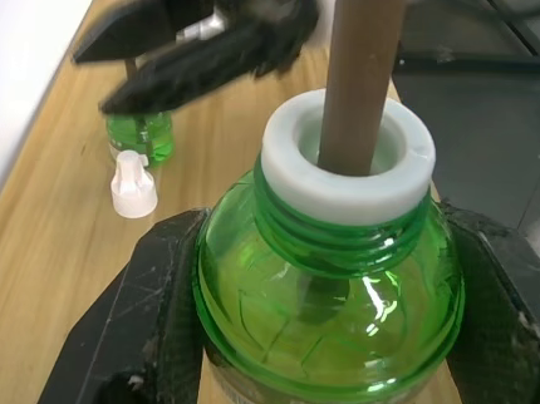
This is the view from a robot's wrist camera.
Prompt: Which has the lower depth value, the white cap at column 135, row 187 or the liquid bottle at column 330, row 305?
Response: The liquid bottle is nearer.

Prompt: I'd like to know the width of the white cap at column 135, row 187. [cm]
Response: About 2.4 cm, judging by the image.

Prompt: How long is the white cap at column 135, row 187 in reality? [cm]
Response: It's 4.0 cm long.

Prompt: Distance between the liquid bottle at column 330, row 305 and the white cap at column 135, row 187 please
[cm]
Response: I'd say 23.8 cm.

